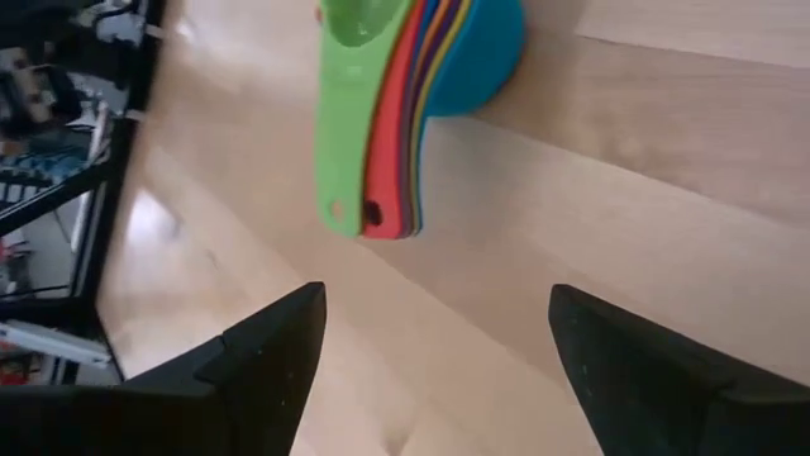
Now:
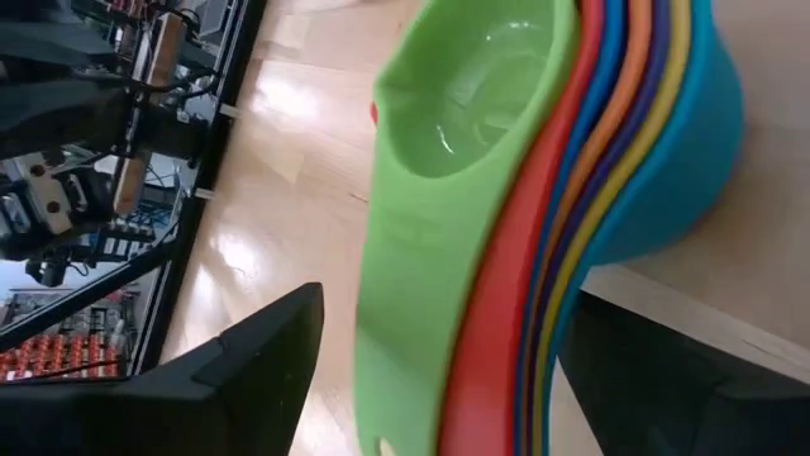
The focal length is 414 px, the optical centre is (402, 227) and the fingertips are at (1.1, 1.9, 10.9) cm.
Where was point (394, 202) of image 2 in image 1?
[335, 63]
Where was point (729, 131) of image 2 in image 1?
[513, 14]
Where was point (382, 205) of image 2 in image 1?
[329, 67]
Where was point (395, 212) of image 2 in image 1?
[336, 69]
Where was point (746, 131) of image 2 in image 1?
[526, 29]
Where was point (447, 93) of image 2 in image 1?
[365, 1]
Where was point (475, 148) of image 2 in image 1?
[378, 26]
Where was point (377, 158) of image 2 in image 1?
[323, 43]
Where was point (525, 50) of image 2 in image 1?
out of view
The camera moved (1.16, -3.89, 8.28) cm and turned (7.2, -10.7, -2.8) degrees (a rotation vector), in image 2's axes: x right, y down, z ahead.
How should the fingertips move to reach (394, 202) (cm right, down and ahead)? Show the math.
In image 1: (335, 63)
Lens distortion: small
Without the rotation = (335, 63) rotated by (-7.2, 10.7, 2.8) degrees = (420, 121)
Parallax in y = 121 - 202 = -81 px
Pixels from centre = 121 - 227 = -106 px
Depth = (focal length × move down - pixels from centre × move ahead) / parallax = (414 × (-3.89) - (-106) × 8.28) / (-81) = (-1610.46 - (-877.68)) / (-81) = -732.78 / (-81) = 9.0 cm
Right of the camera = (x - centre x) × depth / focal length = (394 - 402) × 9.0 / 414 = -0.2 cm
Down from the camera = (y - centre y) × depth / focal length = (202 - 227) × 9.0 / 414 = -0.5 cm
Offset = (right, down, depth) - fingertips = (-0.2, -0.5, 9.0) - (1.1, 1.9, 10.9) = (-1.3, -2.4, -1.9) cm
Would the fingertips close on that exact spot? no
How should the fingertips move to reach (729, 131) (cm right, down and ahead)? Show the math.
In image 1: (513, 14)
Lens distortion: small
Without the rotation = (513, 14) rotated by (-7.2, 10.7, 2.8) degrees = (602, 71)
Parallax in x = 602 - 729 = -127 px
Pixels from centre = 602 - 402 = 200 px
Depth = (focal length × move right - pixels from centre × move ahead) / parallax = (414 × 1.16 - 200 × 8.28) / (-127) = (480.24 - 1656) / (-127) = -1175.76 / (-127) = 9.3 cm
Right of the camera ≈ 7.5 cm
Down from the camera ≈ -2.2 cm
Offset = (right, down, depth) - fingertips = (7.5, -2.2, 9.3) - (1.1, 1.9, 10.9) = (6.4, -4.1, -1.6) cm
Would the fingertips close on that exact spot? no
